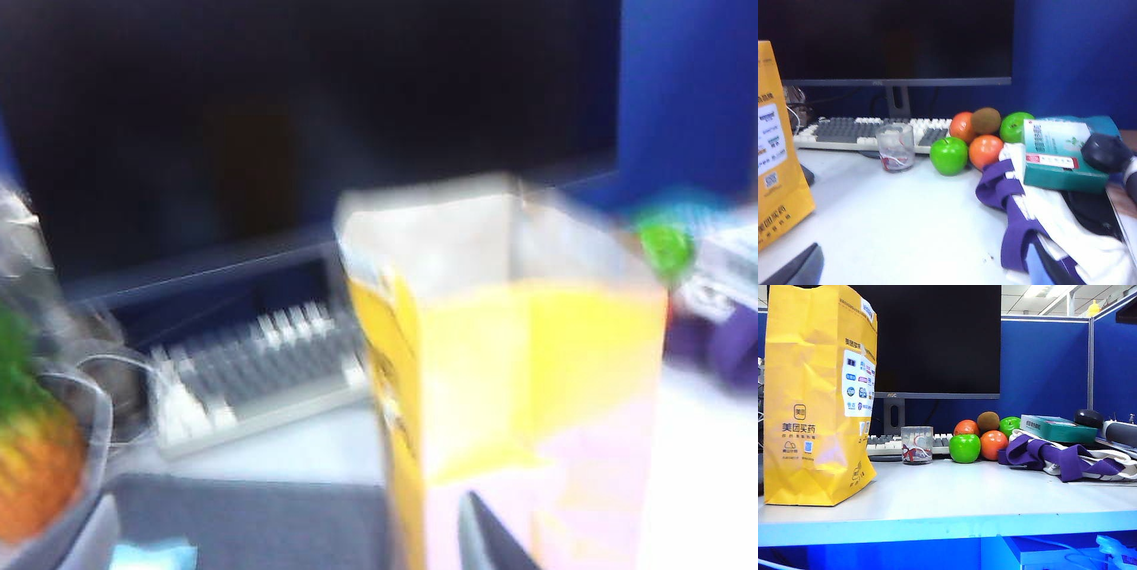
Question: Robot, is the bag seen at (531, 363) under 10 centimetres from your finger tips?
[A] Yes
[B] No
Answer: B

